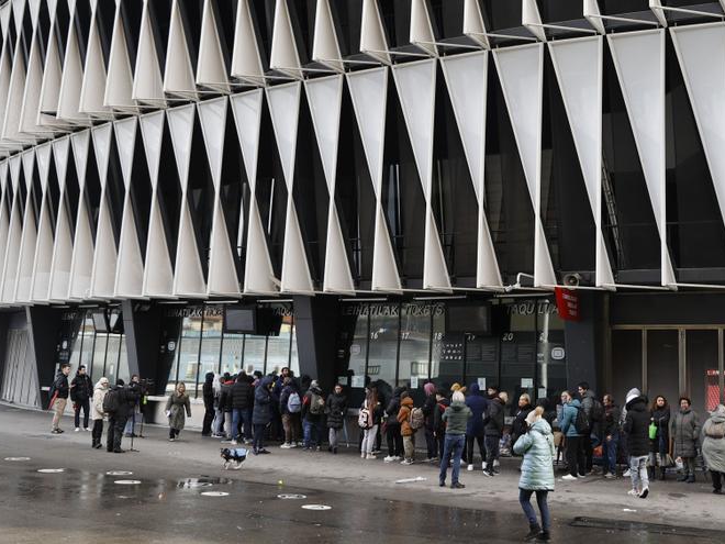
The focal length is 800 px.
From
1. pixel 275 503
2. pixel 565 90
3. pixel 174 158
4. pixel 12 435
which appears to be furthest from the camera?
pixel 174 158

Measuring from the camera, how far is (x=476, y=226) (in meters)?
19.8

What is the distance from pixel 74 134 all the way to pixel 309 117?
10.6m

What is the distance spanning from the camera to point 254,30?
2188 cm

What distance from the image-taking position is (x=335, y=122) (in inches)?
816

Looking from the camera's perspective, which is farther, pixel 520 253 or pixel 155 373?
pixel 155 373

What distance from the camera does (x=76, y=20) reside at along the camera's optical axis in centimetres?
2769

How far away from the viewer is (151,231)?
24586mm

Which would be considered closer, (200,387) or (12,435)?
(12,435)

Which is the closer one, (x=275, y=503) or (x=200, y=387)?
(x=275, y=503)

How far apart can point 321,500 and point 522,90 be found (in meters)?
10.5

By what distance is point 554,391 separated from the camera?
19524 millimetres

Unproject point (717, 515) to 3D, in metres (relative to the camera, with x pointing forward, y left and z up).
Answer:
(11.92, -5.33, -3.66)

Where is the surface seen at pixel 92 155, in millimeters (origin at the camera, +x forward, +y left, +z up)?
(27406, 9234, 3988)

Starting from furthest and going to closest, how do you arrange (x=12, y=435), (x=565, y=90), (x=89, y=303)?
(x=89, y=303), (x=12, y=435), (x=565, y=90)

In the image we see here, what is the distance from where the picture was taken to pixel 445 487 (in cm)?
1428

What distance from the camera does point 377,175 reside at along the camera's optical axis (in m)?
19.9

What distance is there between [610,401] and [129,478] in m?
9.80

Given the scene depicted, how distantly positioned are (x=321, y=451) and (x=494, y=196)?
766cm

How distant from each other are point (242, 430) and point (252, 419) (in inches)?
110

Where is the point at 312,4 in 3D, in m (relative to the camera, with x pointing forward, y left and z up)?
(21.50, 1.34, 7.19)

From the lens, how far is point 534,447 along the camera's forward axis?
9943mm

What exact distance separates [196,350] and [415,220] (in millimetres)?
9787
